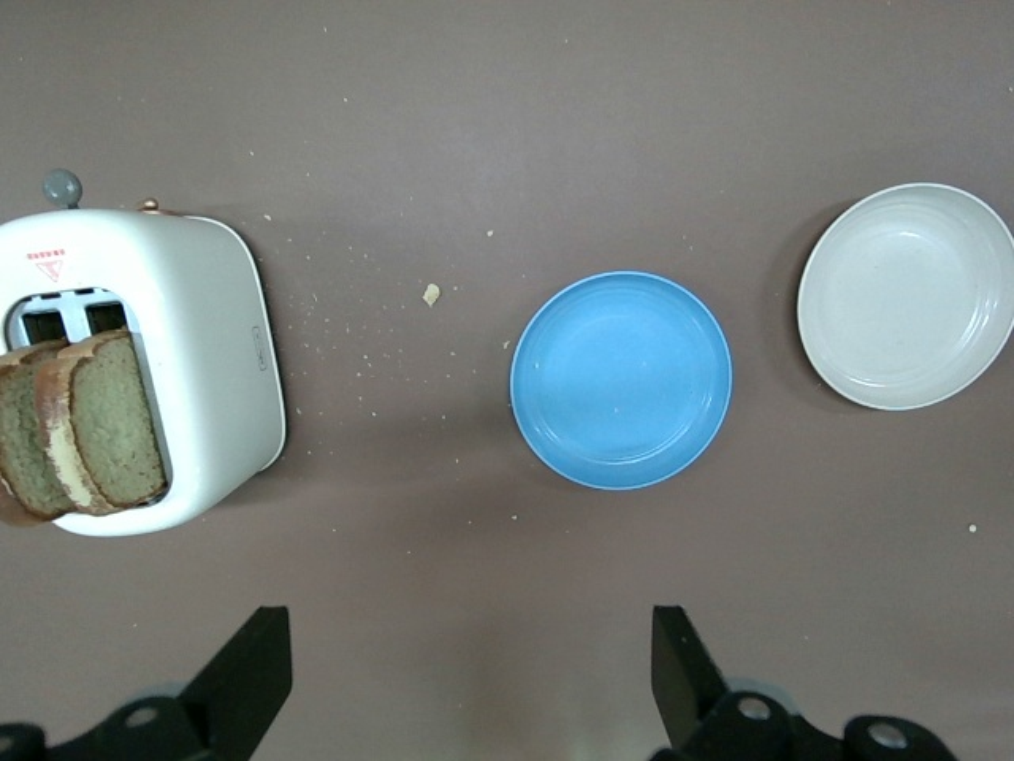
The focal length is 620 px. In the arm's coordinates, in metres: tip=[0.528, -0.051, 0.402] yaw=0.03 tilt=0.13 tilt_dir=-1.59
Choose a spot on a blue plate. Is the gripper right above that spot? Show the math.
Blue plate: pixel (621, 371)
Going straight down, the gripper lands at: (503, 356)
Offset right in the image ≈ 0.109 m
Offset up in the image ≈ -0.015 m
Image right, in the arm's axes = (cos(yaw), sin(yaw)) = (cos(0.03), sin(0.03)) = (1.000, 0.030)
Image up, in the arm's axes = (-sin(yaw), cos(yaw)) = (-0.030, 1.000)
Move = offset right × image right + offset up × image up = 0.109 × (1.000, 0.030) + (-0.015) × (-0.030, 1.000) = (0.109, -0.012) m
New position = tip + move = (0.528, -0.051) + (0.109, -0.012) = (0.637, -0.063) m
Length of the move = √(0.109² + (-0.012)²) = 0.110 m
Lined up (within 0.02 m)? 0.110 ≥ 0.02, so no
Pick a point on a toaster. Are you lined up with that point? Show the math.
Toaster: pixel (149, 270)
Going straight down, the gripper lands at: (503, 356)
Offset right in the image ≈ -0.224 m
Offset up in the image ≈ 0.089 m
Image right, in the arm's axes = (cos(yaw), sin(yaw)) = (cos(0.03), sin(0.03)) = (1.000, 0.030)
Image up, in the arm's axes = (-sin(yaw), cos(yaw)) = (-0.030, 1.000)
Move = offset right × image right + offset up × image up = -0.224 × (1.000, 0.030) + 0.089 × (-0.030, 1.000) = (-0.227, 0.082) m
New position = tip + move = (0.528, -0.051) + (-0.227, 0.082) = (0.301, 0.031) m
Length of the move = √((-0.227)² + 0.082²) = 0.241 m
Lined up (within 0.02 m)? 0.241 ≥ 0.02, so no
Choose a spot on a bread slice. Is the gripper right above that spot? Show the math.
Bread slice: pixel (92, 408)
Going straight down, the gripper lands at: (503, 356)
Offset right in the image ≈ -0.240 m
Offset up in the image ≈ 0.011 m, ignoring height (the point only appears below the landing spot because of the viewpoint)
Image right, in the arm's axes = (cos(yaw), sin(yaw)) = (cos(0.03), sin(0.03)) = (1.000, 0.030)
Image up, in the arm's axes = (-sin(yaw), cos(yaw)) = (-0.030, 1.000)
Move = offset right × image right + offset up × image up = -0.240 × (1.000, 0.030) + 0.011 × (-0.030, 1.000) = (-0.240, 0.004) m
New position = tip + move = (0.528, -0.051) + (-0.240, 0.004) = (0.288, -0.047) m
Length of the move = √((-0.240)² + 0.004²) = 0.240 m
Lined up (within 0.02 m)? 0.240 ≥ 0.02, so no
